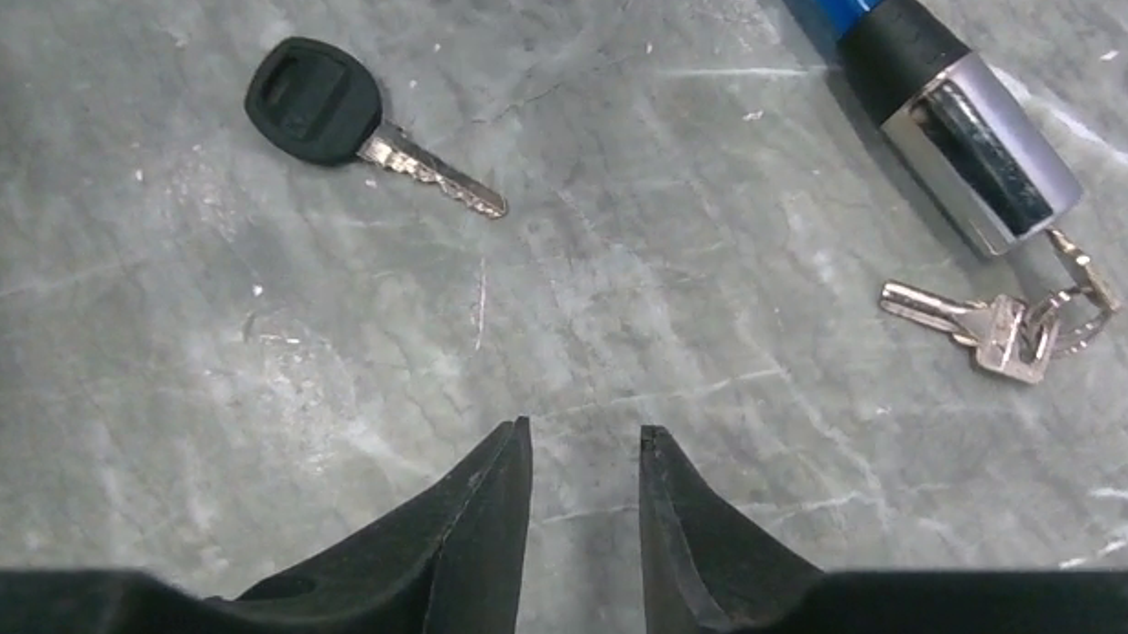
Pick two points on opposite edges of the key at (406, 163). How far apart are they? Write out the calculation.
Physical size ≈ 6.1 cm
Edges: (260, 65), (487, 217)
Size in the image = √((487 − 260)² + (217 − 65)²) = 273 px
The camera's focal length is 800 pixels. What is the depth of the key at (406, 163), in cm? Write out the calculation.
Distance from the camera = focal length × physical size ÷ size in the image = 800 × 6.1 ÷ 273 = 17.9 cm
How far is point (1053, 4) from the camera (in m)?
0.20
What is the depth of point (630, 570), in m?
0.18
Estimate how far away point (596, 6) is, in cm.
19.0
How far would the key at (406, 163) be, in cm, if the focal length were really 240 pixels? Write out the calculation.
Distance from the camera = focal length × physical size ÷ size in the image = 240 × 6.1 ÷ 273 = 5.4 cm
